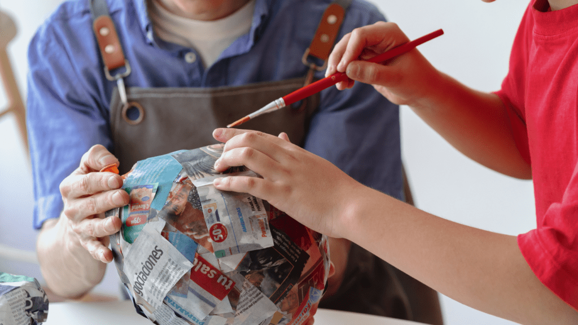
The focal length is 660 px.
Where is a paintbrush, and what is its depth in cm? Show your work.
Location: (332, 79)
Edges: (226, 126), (441, 31)
Size in pixels = sqrt((441 - 226)^2 + (126 - 31)^2) = 235 px
Physical size ≈ 19.1 cm
Depth = focal length * physical size / size in pixels = 660 * 19.1 / 235 = 53.6 cm
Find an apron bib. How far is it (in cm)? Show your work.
Location: (198, 116)
Edges: (110, 126), (318, 100)
Size in pixels = sqrt((318 - 110)^2 + (126 - 100)^2) = 210 px
Physical size ≈ 21.6 cm
Depth = focal length * physical size / size in pixels = 660 * 21.6 / 210 = 67.9 cm
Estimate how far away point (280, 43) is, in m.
0.695
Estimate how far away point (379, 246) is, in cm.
45.1
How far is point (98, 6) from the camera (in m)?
0.692
